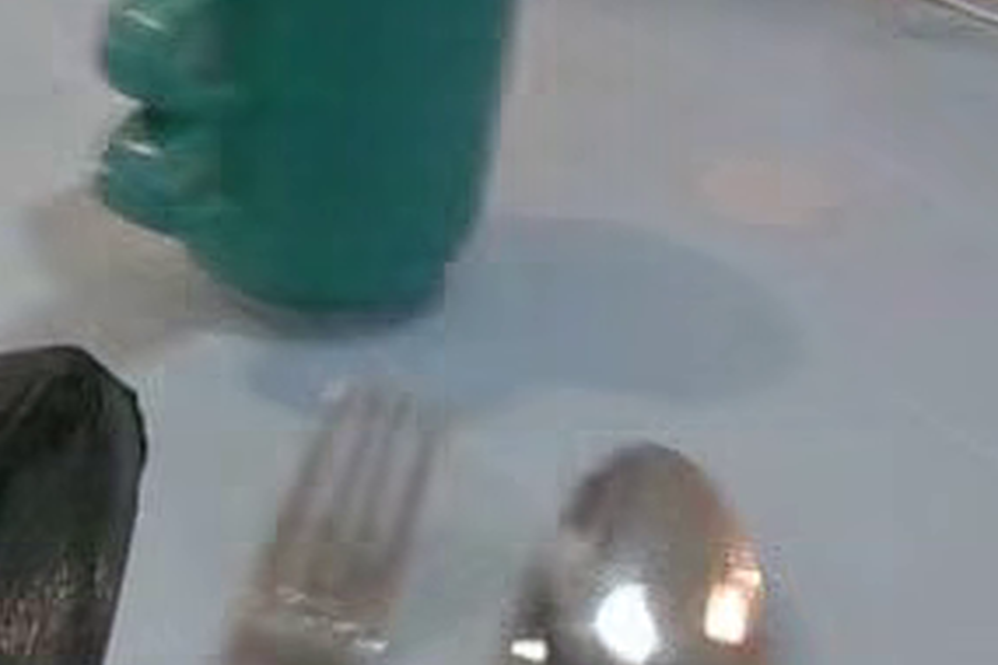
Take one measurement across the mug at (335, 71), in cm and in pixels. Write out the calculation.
True size ≈ 7.9 cm
Endpoints: (107, 28), (499, 103)
Size in the image = √((499 - 107)² + (103 - 28)²) = 399 px
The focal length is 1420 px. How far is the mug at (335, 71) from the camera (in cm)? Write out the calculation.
Distance from the camera = focal length · true size / size in the image = 1420 · 7.9 / 399 = 28.1 cm
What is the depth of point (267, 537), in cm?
24.8
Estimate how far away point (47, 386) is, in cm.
8.8
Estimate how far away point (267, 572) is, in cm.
24.0
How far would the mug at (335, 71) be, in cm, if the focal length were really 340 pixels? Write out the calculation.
Distance from the camera = focal length · true size / size in the image = 340 · 7.9 / 399 = 6.7 cm
